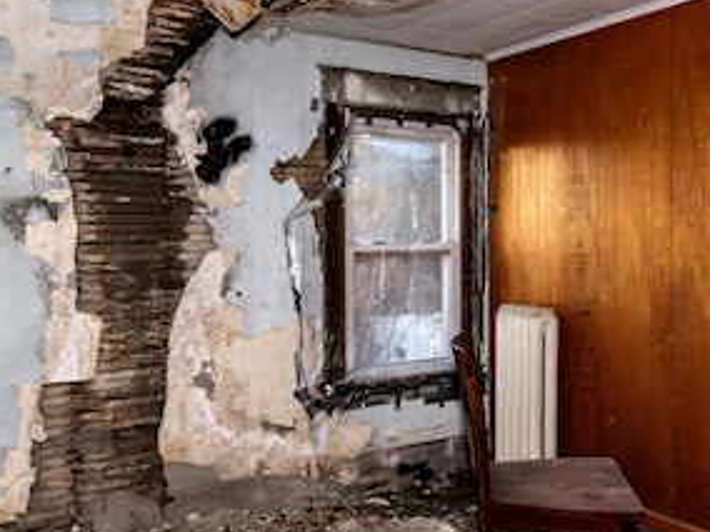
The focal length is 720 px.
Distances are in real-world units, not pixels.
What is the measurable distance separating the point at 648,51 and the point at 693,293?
3.71ft

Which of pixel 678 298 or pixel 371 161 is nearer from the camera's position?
pixel 678 298

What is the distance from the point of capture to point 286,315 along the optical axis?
3.59 metres

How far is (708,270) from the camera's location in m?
3.12

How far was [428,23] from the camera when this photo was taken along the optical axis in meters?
3.53

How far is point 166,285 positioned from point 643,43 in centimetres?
248

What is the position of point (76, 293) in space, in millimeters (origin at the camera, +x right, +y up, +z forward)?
(-1165, -108, 2999)

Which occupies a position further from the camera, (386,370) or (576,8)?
(386,370)

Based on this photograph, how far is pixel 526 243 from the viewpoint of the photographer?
3.98m

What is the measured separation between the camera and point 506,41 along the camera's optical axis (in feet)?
12.8

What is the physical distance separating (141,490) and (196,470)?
0.86 feet

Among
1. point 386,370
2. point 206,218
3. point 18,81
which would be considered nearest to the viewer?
point 18,81

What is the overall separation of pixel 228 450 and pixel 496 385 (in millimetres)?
1458

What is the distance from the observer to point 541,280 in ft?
12.8

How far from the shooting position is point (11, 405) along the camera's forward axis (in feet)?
9.47

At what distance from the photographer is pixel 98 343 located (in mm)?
3061

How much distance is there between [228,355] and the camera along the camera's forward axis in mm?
3425

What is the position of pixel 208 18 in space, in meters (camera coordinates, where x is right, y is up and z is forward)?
(-0.65, 1.10, 3.11)

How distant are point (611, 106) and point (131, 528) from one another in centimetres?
296

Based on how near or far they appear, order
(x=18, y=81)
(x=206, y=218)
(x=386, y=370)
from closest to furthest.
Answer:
(x=18, y=81) < (x=206, y=218) < (x=386, y=370)

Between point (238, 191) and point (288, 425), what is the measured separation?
1.19m

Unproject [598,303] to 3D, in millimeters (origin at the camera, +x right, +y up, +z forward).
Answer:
(1209, -177, 3588)
